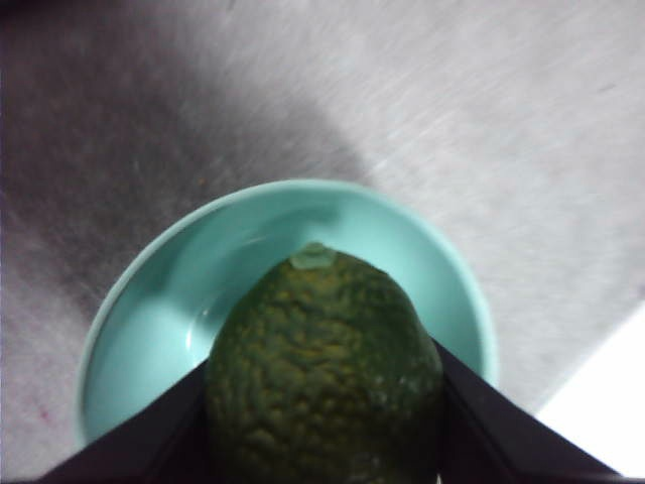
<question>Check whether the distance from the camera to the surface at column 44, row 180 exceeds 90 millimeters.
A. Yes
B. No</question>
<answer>A</answer>
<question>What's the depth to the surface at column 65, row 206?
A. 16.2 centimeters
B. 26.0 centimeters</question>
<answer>A</answer>
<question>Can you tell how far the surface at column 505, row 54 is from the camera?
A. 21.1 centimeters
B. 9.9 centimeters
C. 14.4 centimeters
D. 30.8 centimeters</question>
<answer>A</answer>
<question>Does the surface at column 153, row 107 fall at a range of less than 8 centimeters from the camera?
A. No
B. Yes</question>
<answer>A</answer>
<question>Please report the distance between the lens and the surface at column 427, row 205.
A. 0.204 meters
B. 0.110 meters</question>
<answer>A</answer>
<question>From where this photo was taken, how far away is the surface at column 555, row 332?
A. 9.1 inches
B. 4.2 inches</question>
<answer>A</answer>
